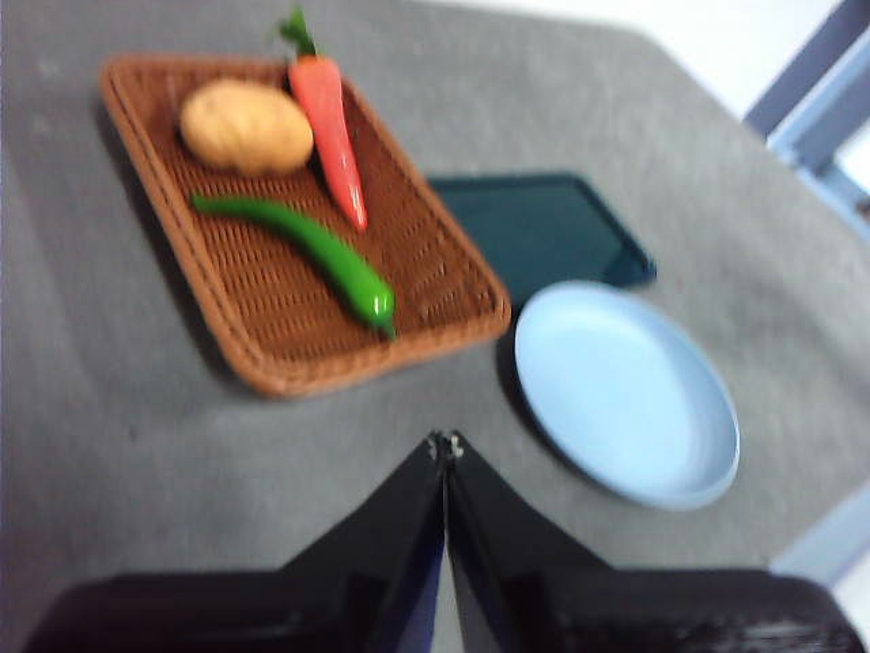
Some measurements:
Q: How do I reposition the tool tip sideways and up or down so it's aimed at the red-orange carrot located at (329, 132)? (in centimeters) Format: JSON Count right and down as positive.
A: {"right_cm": -8.9, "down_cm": -4.6}
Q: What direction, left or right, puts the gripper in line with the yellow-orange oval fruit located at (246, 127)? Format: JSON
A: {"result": "left"}
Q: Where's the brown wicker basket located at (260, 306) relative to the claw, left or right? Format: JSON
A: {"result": "left"}
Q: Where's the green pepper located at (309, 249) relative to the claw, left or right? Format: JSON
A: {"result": "left"}
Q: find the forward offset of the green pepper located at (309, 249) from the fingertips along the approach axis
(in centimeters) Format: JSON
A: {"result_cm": 30.1}
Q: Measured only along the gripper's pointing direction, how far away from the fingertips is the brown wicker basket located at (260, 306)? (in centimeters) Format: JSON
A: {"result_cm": 26.9}
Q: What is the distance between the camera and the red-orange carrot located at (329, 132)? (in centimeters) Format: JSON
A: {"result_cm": 47.4}
